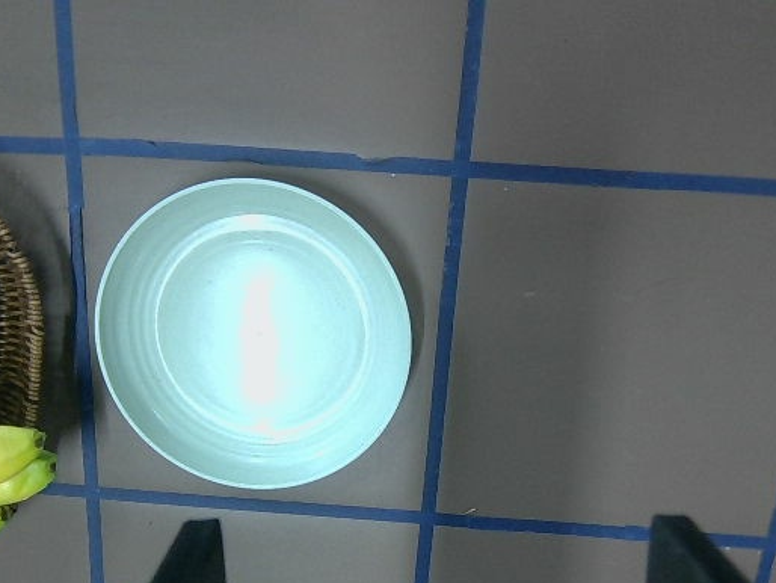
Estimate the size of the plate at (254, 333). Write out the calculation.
Physical size ≈ 19.5 cm
Opposite edges: (97, 344), (410, 323)
Apparent size = √((410 − 97)² + (344 − 323)²) = 314 px
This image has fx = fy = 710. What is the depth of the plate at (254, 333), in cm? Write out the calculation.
Distance = focal length × physical size / apparent size = 710 × 19.5 / 314 = 44.1 cm
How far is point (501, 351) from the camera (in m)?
0.456
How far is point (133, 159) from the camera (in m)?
0.432
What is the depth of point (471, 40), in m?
0.404
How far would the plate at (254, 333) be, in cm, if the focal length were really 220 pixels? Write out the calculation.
Distance = focal length × physical size / apparent size = 220 × 19.5 / 314 = 13.7 cm
